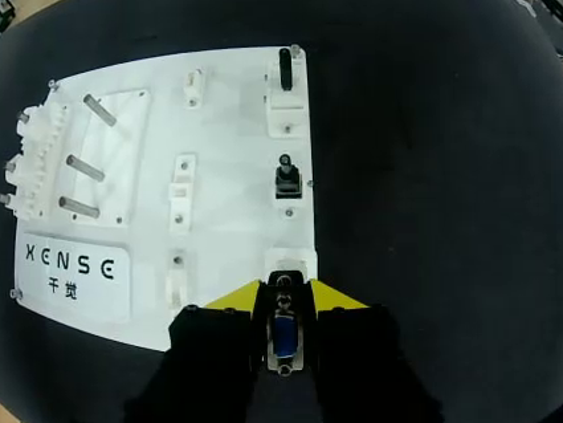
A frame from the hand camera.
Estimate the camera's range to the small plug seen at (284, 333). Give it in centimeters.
About 9.7 centimetres
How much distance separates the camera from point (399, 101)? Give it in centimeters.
About 21.2 centimetres
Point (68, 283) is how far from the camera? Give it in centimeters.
About 18.3 centimetres
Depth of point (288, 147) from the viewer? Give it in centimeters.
About 19.9 centimetres
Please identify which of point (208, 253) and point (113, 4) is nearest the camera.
Point (208, 253)
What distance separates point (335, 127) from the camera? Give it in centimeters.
About 20.8 centimetres
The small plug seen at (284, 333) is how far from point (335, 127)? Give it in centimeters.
About 16.1 centimetres
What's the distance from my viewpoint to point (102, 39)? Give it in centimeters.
About 24.3 centimetres
